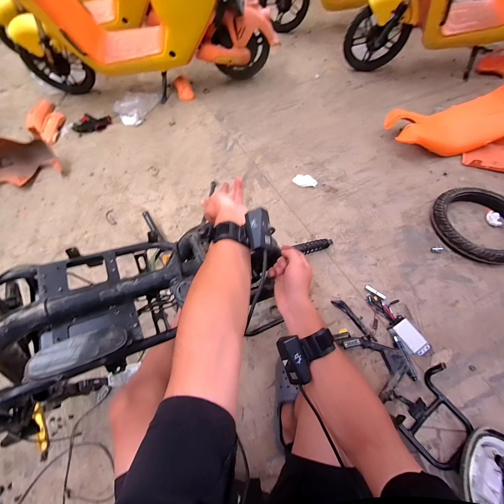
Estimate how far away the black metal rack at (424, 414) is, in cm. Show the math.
Opposite edges: (424, 374), (460, 457)
Actual size ≈ 26.7 cm
Size in pixels = √((460 - 424)² + (457 - 374)²) = 90 px
Focal length ≈ 240 px
Depth = focal length · actual size / size in pixels = 240 · 26.7 / 90 = 71.2 cm
